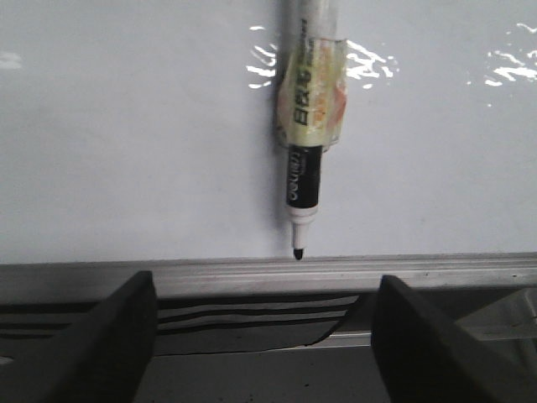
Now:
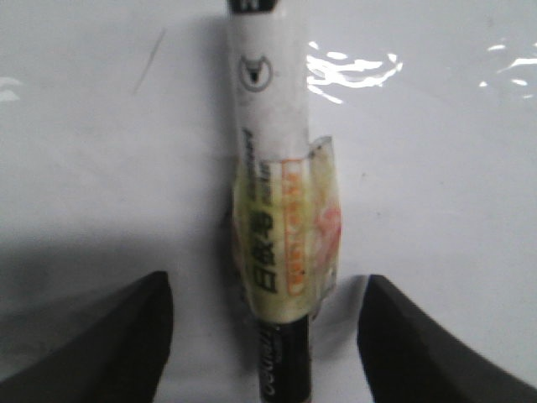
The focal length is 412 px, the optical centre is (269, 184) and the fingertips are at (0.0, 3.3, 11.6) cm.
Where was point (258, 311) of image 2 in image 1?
[293, 139]
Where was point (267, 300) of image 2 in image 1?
[301, 130]
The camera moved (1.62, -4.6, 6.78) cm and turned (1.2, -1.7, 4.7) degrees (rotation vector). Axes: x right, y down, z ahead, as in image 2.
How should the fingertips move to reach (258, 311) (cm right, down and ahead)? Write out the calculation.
Same point in image 1: (293, 139)
Lens distortion: small
Corrected for the turn = (293, 139) rotated by (-1.2, 1.7, -4.7) degrees = (302, 145)
Disparity in y = 145 - 311 = -166 px
Pixels from centre = 145 - 184 = -39 px
Depth = (focal length * move down - pixels from centre * move ahead) / disparity = (412 * (-4.6) - (-39) * 6.78) / (-166) = (-1895.2 - (-264.42)) / (-166) = -1630.78 / (-166) = 9.8 cm
Right of the camera = (x - centre x) * depth / focal length = (258 - 269) * 9.8 / 412 = -0.3 cm
Down from the camera = (y - centre y) * depth / focal length = (311 - 184) * 9.8 / 412 = 3.0 cm
From the fingertips = (right, down, depth) - fingertips = (-0.3, 3.0, 9.8) - (0.0, 3.3, 11.6) = (-0.3, -0.3, -1.8) cm
Between the fingers? yes
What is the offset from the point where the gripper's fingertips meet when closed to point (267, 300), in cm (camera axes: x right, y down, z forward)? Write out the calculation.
Same point in image 1: (301, 130)
Lens distortion: small
Corrected for the turn = (301, 130) rotated by (-1.2, 1.7, -4.7) degrees = (309, 136)
Disparity in y = 136 - 300 = -164 px
Pixels from centre = 136 - 184 = -48 px
Depth = (focal length * move down - pixels from centre * move ahead) / disparity = (412 * (-4.6) - (-48) * 6.78) / (-164) = (-1895.2 - (-325.44)) / (-164) = -1569.76 / (-164) = 9.6 cm
Right of the camera = (x - centre x) * depth / focal length = (267 - 269) * 9.6 / 412 = 0.0 cm
Down from the camera = (y - centre y) * depth / focal length = (300 - 184) * 9.6 / 412 = 2.7 cm
From the fingertips = (right, down, depth) - fingertips = (0.0, 2.7, 9.6) - (0.0, 3.3, 11.6) = (0.0, -0.6, -2.0) cm
Between the fingers? maybe
